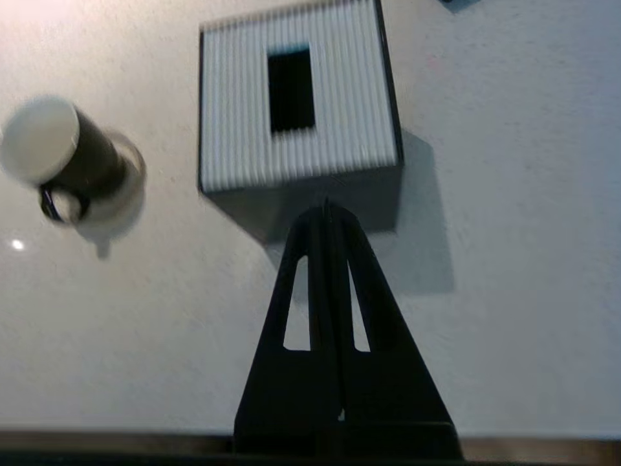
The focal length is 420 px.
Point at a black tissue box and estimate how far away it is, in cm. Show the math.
Position in the image: (295, 103)
Opposite edges: (200, 133), (396, 111)
Span in the image = sqrt((396 - 200)^2 + (133 - 111)^2) = 197 px
Real span: about 12.8 cm
Depth = focal length * real span / span in the image = 420 * 12.8 / 197 = 27.3 cm
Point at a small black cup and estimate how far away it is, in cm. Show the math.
Position in the image: (62, 156)
Opposite edges: (28, 184), (95, 125)
Span in the image = sqrt((95 - 28)^2 + (184 - 125)^2) = 89 px
Real span: about 8.1 cm
Depth = focal length * real span / span in the image = 420 * 8.1 / 89 = 38.2 cm
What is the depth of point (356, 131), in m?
0.254
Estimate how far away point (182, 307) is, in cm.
41.3
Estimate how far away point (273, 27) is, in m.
0.289
